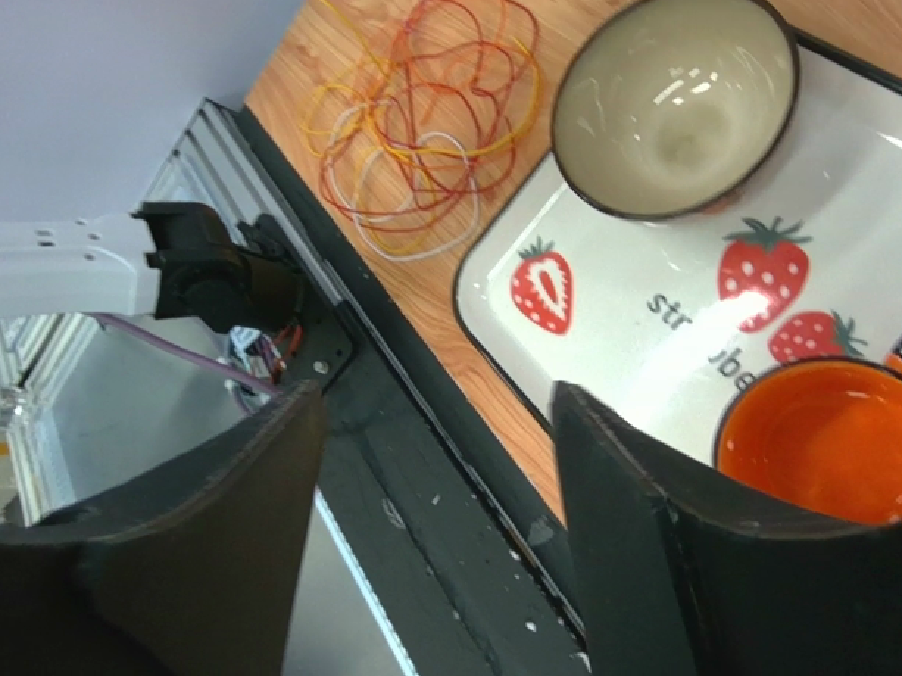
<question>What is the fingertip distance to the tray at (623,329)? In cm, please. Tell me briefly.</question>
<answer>Straight-line range from the fingertips to the tray: 27.4 cm.</answer>
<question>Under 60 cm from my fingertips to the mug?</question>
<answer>Yes</answer>
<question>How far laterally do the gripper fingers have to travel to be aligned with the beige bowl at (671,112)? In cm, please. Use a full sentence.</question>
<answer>Laterally, the beige bowl lies away from the gripper tips by 14.0 cm right.</answer>
